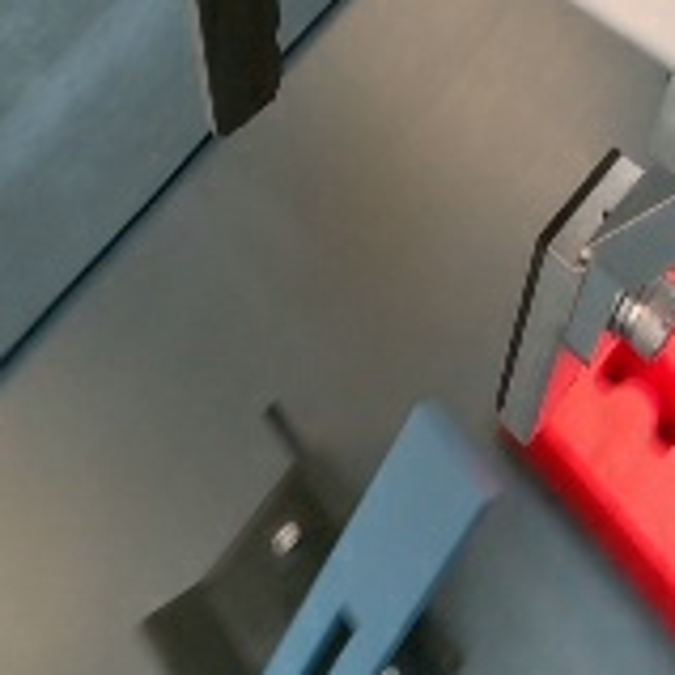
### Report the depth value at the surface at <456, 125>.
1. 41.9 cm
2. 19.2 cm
1

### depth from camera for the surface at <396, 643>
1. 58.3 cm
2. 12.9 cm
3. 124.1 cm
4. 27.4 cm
4

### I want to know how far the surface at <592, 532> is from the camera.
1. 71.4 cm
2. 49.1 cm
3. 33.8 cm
3

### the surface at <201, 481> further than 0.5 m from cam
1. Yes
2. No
2

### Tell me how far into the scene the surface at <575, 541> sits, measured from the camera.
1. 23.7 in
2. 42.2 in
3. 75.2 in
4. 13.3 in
4

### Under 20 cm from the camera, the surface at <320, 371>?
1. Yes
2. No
2

